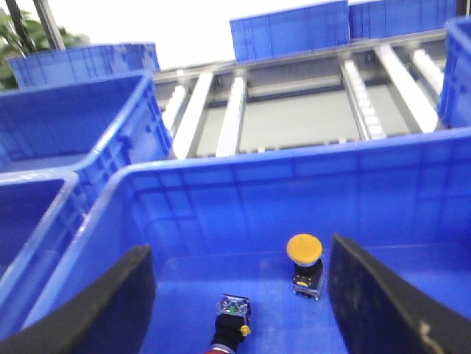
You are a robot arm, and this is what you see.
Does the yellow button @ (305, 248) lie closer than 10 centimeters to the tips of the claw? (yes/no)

no

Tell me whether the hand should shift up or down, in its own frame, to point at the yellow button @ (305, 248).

down

